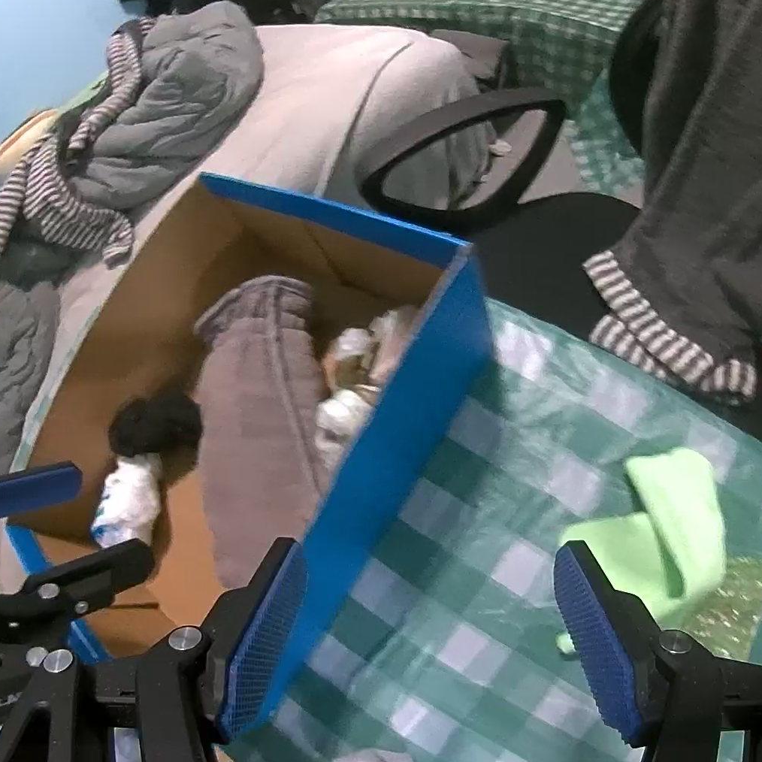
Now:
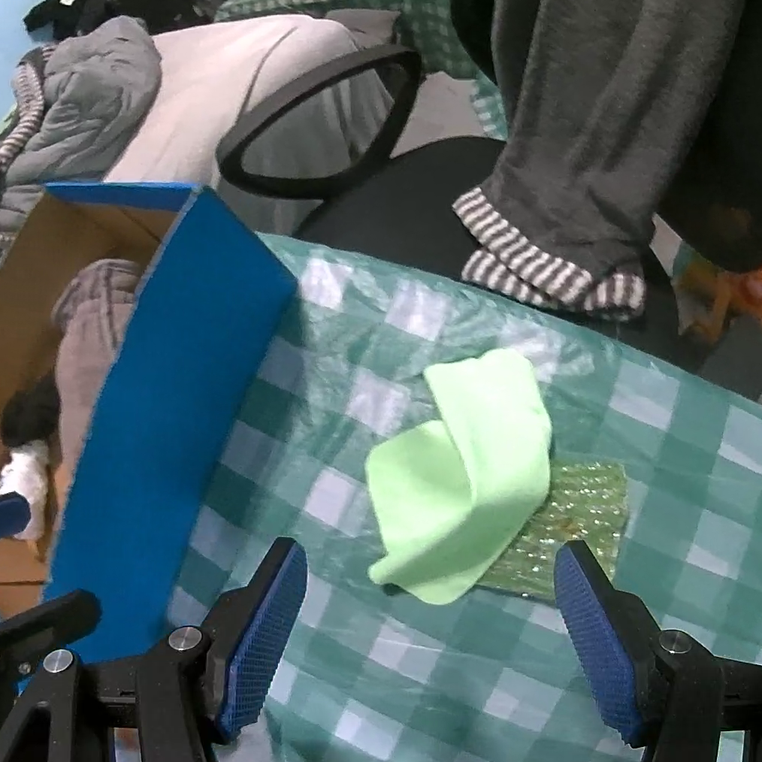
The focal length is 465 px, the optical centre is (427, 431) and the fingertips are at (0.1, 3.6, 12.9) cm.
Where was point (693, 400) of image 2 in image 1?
out of view
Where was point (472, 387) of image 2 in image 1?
[669, 484]
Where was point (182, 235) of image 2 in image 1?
[449, 295]
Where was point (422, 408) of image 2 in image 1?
[617, 494]
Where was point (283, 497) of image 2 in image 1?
[470, 563]
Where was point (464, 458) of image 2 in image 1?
[670, 551]
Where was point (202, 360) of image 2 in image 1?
[418, 420]
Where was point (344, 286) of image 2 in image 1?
[543, 359]
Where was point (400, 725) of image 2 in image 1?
out of view
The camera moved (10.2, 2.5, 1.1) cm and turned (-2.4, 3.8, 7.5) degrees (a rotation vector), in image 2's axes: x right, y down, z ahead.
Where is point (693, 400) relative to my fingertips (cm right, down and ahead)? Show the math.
In image 1: out of view, so can't triangulate
Depth by eye ≈ 22.8 cm
Right of the camera ≈ 14.8 cm
Down from the camera ≈ -1.7 cm
From the fingertips = (right, down, depth) − fingertips = (14.8, -1.7, 22.8) − (0.1, 3.6, 12.9) = (14.7, -5.3, 9.9) cm
Between the fingers? no
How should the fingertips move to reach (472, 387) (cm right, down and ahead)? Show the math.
In image 1: (669, 484)
Lens distortion: too large to triangulate
Depth by eye ≈ 23.8 cm
Right of the camera = (x − centre x) × depth / focal length = (472 − 427) × 23.8 / 465 = 2.3 cm
Down from the camera = (y − centre y) × depth / focal length = (387 − 431) × 23.8 / 465 = -2.3 cm
From the fingertips = (right, down, depth) − fingertips = (2.3, -2.3, 23.8) − (0.1, 3.6, 12.9) = (2.2, -5.9, 10.9) cm
Between the fingers? no
